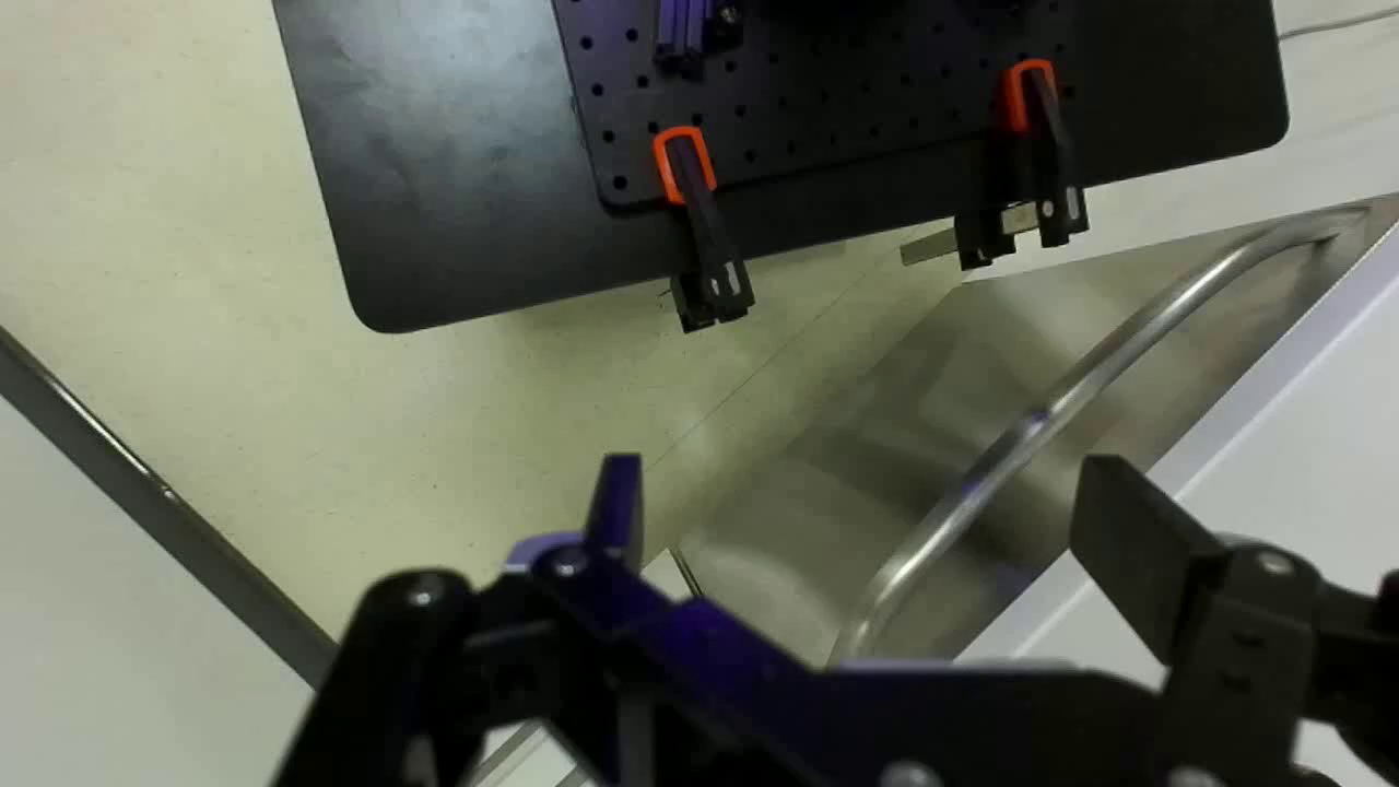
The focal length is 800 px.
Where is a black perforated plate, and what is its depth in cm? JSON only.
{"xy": [847, 85], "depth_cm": 43.8}
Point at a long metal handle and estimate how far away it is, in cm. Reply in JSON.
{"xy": [1042, 422], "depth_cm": 51.2}
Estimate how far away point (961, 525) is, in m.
0.508
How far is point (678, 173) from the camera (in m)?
0.411
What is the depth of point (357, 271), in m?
0.396
